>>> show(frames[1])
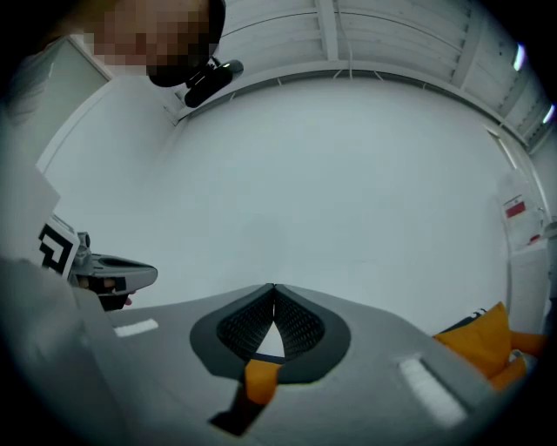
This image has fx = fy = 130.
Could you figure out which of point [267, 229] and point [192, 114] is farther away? Point [192, 114] is more distant.
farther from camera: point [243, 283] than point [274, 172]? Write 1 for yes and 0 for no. 0
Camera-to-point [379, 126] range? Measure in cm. Estimated at 56.1cm.
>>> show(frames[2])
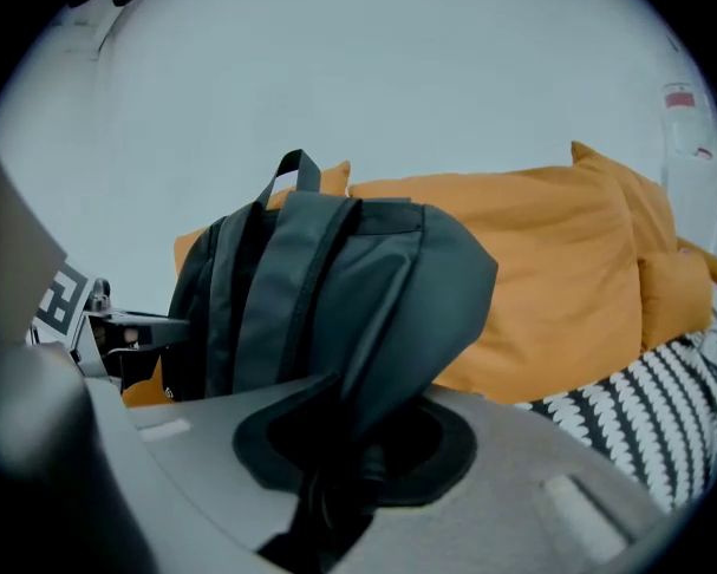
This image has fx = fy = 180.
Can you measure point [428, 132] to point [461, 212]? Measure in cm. ~27.7cm
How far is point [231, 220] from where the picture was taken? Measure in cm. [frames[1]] 59.6cm, roughly.
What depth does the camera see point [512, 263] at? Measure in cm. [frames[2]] The camera is 17.2cm from point [512, 263].
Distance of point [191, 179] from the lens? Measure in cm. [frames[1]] Around 78.5cm.
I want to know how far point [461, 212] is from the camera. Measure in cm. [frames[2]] It's about 19.5cm away.
